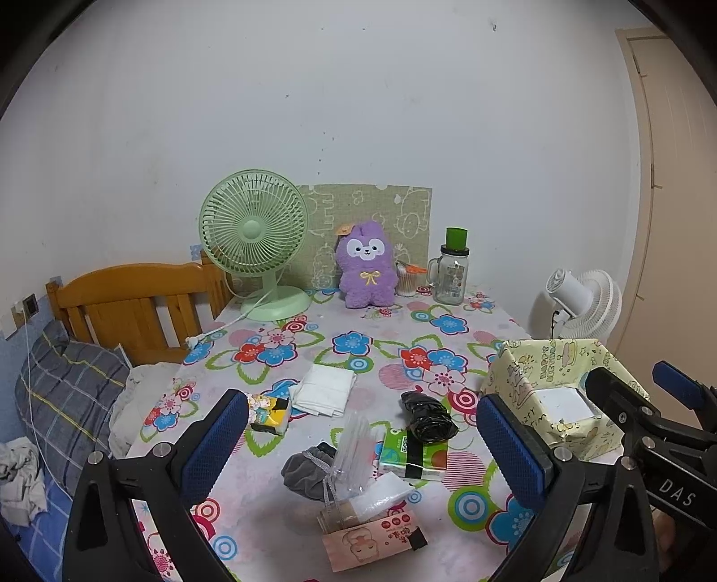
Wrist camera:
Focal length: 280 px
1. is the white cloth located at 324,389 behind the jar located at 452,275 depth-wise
No
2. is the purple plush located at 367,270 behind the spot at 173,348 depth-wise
No
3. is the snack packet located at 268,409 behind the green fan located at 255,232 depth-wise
No
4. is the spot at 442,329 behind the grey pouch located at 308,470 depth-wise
Yes
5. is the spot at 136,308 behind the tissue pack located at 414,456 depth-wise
Yes
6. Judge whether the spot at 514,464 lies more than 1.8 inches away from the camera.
Yes
